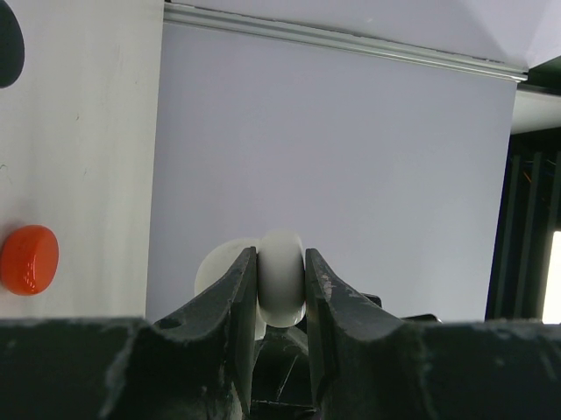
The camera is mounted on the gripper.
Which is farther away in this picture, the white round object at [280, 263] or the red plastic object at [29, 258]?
The red plastic object is deeper.
